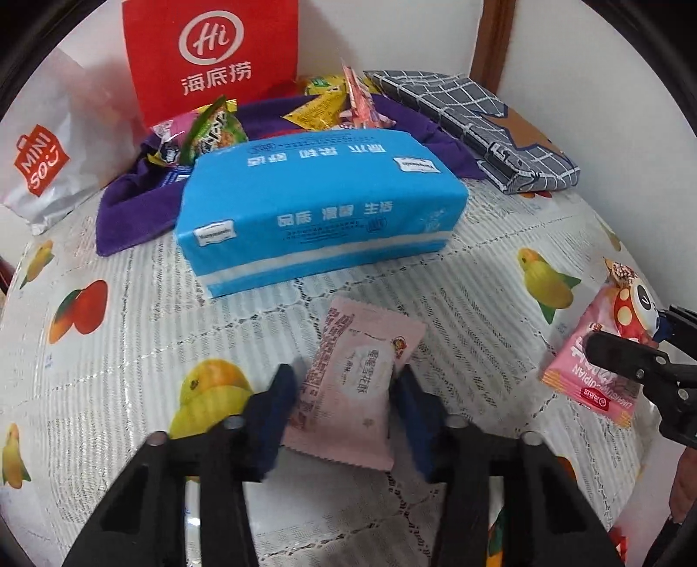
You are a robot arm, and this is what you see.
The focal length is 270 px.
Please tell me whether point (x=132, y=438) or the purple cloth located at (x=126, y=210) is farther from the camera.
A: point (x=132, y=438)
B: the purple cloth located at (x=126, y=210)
B
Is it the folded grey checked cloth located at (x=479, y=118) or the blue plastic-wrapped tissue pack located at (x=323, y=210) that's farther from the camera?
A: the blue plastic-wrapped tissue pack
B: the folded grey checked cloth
B
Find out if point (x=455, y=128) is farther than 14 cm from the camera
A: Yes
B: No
A
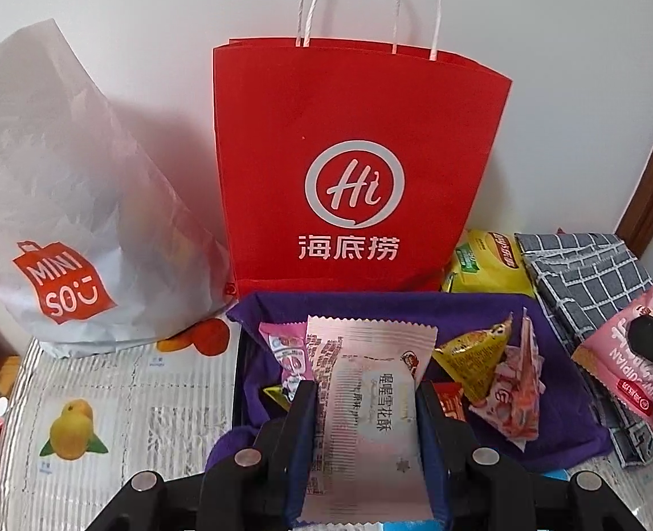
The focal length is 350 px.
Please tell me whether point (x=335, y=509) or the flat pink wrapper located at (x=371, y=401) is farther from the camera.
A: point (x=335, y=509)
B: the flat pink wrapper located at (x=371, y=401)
B
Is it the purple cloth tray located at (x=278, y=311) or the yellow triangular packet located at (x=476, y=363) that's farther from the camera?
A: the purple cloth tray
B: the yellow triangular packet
A
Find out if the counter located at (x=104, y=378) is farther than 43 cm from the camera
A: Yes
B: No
B
